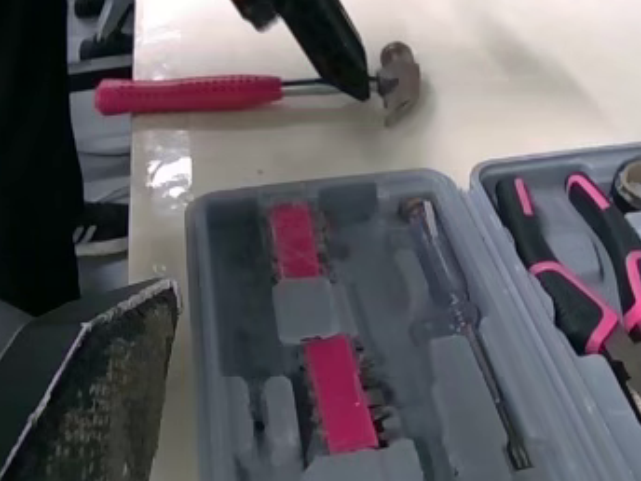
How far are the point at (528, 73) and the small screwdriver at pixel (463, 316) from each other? The distance from the point at (528, 73) to the small screwdriver at pixel (463, 316) is 20.9 cm.
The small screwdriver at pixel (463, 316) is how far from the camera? In this image, the depth of the small screwdriver at pixel (463, 316) is roughly 27.8 cm.
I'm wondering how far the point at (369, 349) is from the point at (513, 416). The point at (513, 416) and the point at (369, 349) are 5.7 cm apart.
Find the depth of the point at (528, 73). The z-distance from the camera to the point at (528, 73) is 42.8 cm.
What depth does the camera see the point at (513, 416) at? The camera is separated from the point at (513, 416) by 24.3 cm.
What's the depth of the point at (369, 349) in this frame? From the viewpoint of this photo, the point at (369, 349) is 27.0 cm away.
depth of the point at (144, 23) The point at (144, 23) sits 50.0 cm from the camera.
